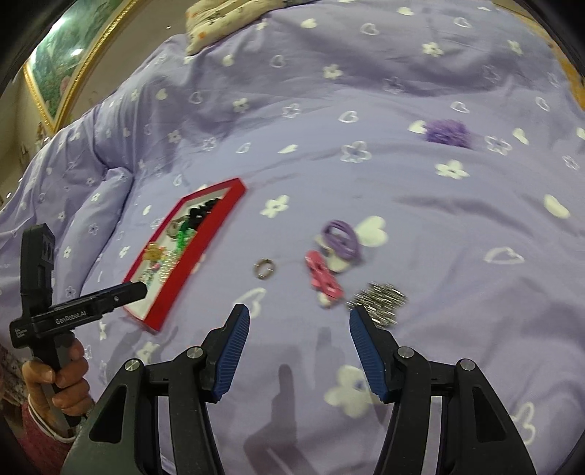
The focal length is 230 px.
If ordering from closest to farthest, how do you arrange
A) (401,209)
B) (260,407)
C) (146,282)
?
(260,407)
(401,209)
(146,282)

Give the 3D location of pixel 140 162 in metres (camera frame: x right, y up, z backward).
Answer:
(-0.589, 0.333, -0.646)

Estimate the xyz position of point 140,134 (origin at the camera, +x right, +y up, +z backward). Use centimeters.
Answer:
(-54.4, 40.2, -56.0)

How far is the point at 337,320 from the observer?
0.174 m

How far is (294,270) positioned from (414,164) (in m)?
0.205

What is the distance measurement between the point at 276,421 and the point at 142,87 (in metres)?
0.863

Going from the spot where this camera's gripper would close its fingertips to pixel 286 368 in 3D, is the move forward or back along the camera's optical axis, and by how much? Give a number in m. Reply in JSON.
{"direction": "forward", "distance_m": 0.029}

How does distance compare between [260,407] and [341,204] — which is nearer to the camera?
[260,407]

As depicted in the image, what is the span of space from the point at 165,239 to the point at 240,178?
21.6 cm

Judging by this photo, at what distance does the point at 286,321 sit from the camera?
191mm

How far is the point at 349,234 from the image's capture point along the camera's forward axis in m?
0.204

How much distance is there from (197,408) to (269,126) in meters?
0.544

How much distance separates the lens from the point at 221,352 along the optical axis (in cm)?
7.8

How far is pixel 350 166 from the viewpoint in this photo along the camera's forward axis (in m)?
0.298

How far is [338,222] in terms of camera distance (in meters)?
0.214

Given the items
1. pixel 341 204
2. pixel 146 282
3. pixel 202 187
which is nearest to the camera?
pixel 341 204

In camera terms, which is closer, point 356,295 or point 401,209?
point 356,295

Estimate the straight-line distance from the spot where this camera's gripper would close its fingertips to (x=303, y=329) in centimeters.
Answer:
5.9

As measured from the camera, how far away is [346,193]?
0.269 metres

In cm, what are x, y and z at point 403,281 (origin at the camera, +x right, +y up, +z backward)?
(8.8, -2.5, -17.1)

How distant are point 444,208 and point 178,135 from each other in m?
0.686

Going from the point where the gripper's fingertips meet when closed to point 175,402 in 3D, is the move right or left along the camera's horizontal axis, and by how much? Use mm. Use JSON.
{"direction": "left", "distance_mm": 39}

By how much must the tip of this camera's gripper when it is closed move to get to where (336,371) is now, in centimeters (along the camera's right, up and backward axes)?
(2.6, -4.9, -1.2)

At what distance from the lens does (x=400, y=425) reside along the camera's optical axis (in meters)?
0.043

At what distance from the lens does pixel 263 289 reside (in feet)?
0.742

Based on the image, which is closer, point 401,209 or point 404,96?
point 401,209

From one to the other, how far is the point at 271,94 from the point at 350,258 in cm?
48.4
